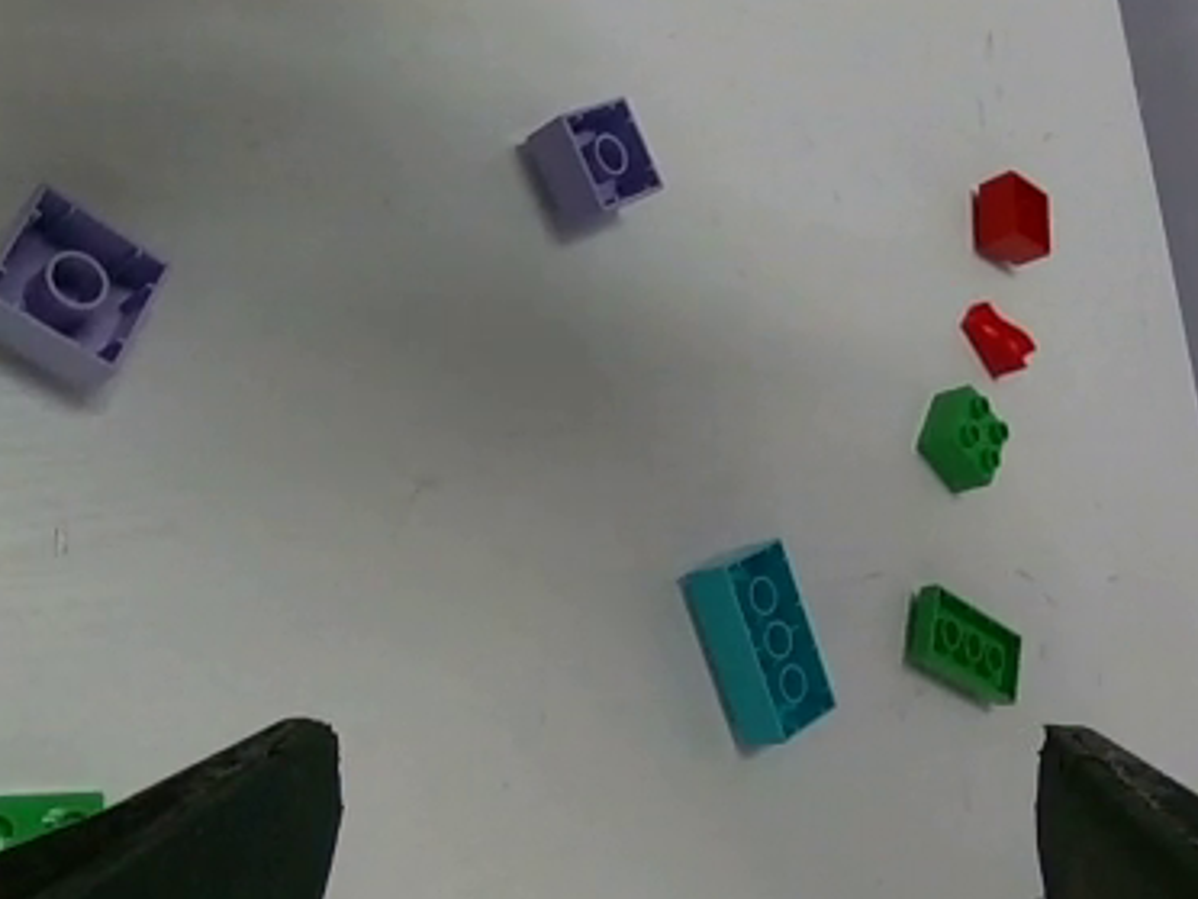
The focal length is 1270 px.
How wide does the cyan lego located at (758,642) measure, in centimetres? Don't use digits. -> Four centimetres
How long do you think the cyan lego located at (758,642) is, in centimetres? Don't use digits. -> Six centimetres
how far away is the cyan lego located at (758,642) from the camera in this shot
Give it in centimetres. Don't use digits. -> Forty-three centimetres
